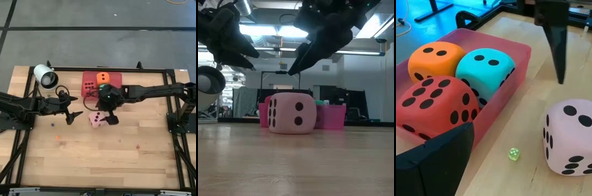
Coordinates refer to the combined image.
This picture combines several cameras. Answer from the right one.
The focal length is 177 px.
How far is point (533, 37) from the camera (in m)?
0.500
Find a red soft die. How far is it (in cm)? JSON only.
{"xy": [434, 106], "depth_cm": 19.9}
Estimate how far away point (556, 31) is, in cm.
19.8
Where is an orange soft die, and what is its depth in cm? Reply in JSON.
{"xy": [434, 57], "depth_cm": 27.9}
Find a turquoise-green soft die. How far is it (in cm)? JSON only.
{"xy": [485, 65], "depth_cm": 27.5}
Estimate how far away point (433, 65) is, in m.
0.270
